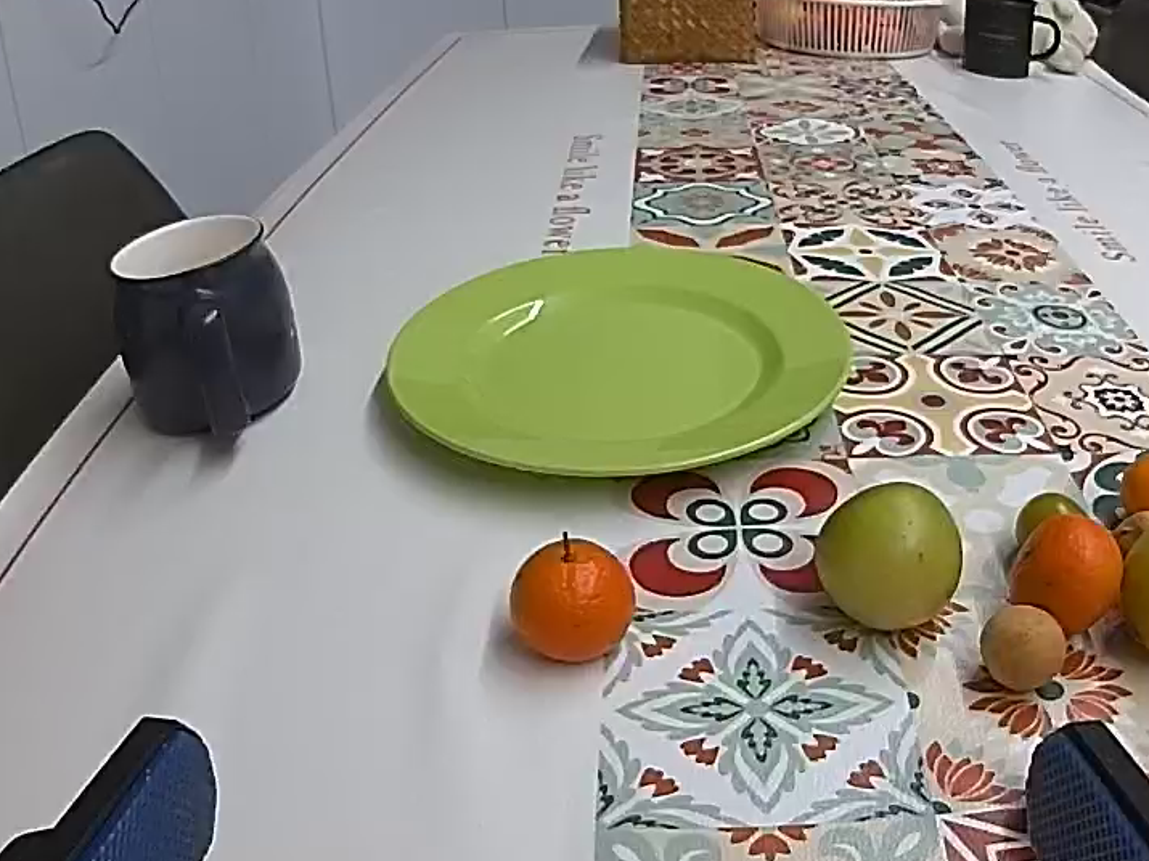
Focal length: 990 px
[request] How much is the width of the large green fruit?
[reply] 1.9 inches
[request] Hey, which is nearer the camera, the green plate or the woven box?
[reply] the green plate
[request] Tell me the distance between the camera and the white basket.
[reply] 41.9 inches
[request] Which one's nearer, the stem or the black mug seen at (1001,32)?
[reply] the stem
[request] Which is the more faraway one, the large green fruit or the dark mug seen at (204,323)?
[reply] the dark mug
